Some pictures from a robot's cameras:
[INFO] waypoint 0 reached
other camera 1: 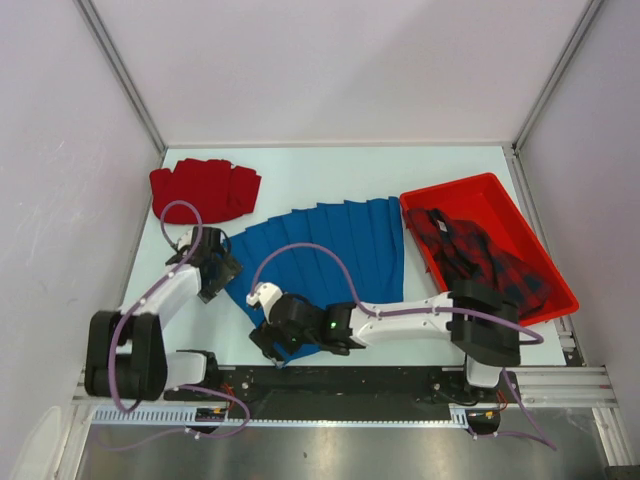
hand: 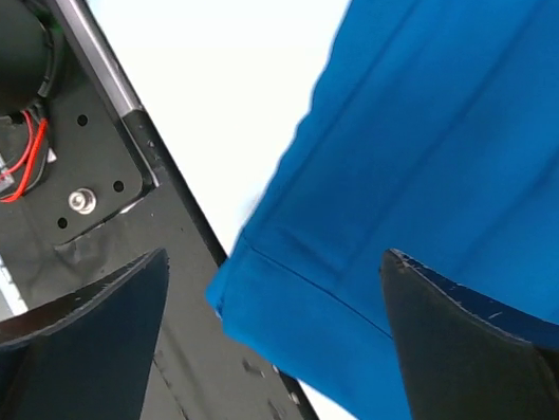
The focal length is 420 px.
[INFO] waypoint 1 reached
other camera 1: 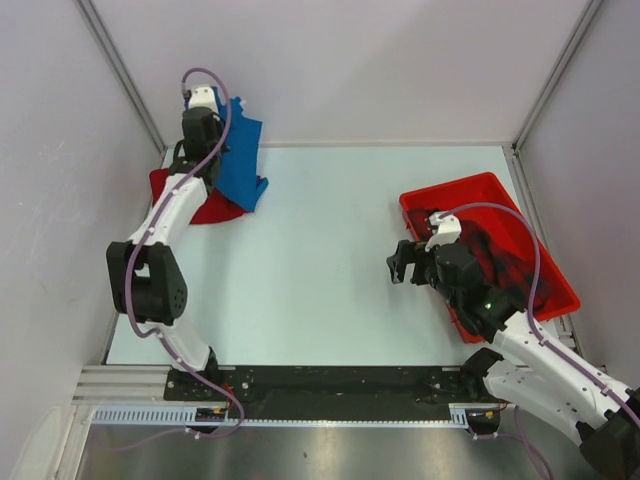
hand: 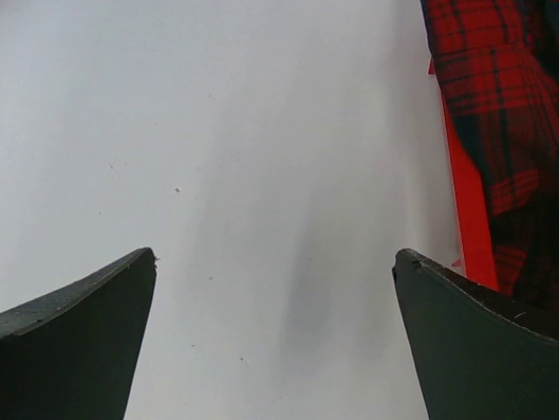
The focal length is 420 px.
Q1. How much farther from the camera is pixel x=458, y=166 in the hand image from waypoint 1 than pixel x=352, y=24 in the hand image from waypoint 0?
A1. 3.6 centimetres

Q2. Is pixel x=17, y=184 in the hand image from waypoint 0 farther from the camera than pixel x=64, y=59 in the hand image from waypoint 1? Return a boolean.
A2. false

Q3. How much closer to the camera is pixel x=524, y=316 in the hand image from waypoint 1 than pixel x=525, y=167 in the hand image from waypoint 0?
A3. 9.8 centimetres

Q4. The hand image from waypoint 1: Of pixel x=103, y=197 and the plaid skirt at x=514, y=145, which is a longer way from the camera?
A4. pixel x=103, y=197

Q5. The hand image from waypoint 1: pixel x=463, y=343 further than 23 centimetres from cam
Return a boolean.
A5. false

